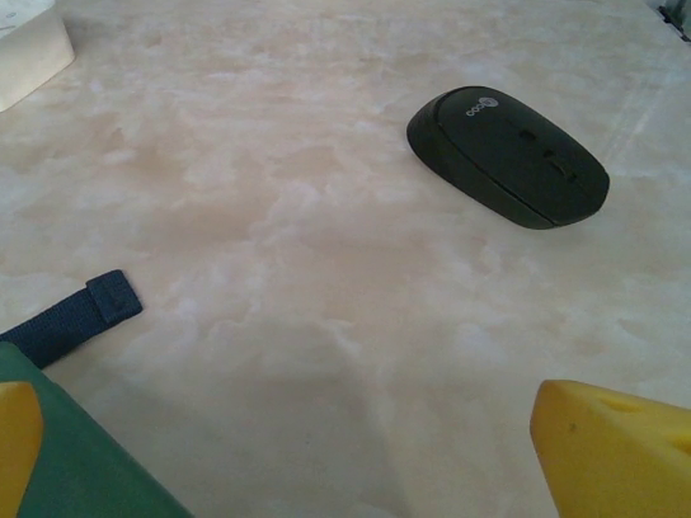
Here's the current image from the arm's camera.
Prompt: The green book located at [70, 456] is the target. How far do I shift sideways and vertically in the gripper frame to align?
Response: left: 2 inches, down: 2 inches

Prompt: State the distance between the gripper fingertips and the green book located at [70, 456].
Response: ~3 inches

